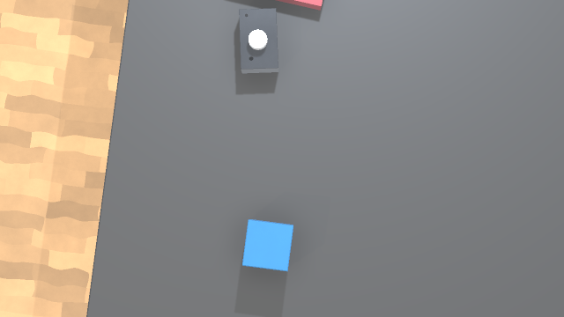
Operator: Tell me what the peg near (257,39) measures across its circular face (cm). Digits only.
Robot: 2.4
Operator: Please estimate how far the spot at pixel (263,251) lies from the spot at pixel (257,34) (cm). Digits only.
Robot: 27.8
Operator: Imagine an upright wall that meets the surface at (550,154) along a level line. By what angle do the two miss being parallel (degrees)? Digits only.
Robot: 90
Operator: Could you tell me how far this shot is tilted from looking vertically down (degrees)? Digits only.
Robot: 3
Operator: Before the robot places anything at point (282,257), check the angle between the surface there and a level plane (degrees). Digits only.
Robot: 0
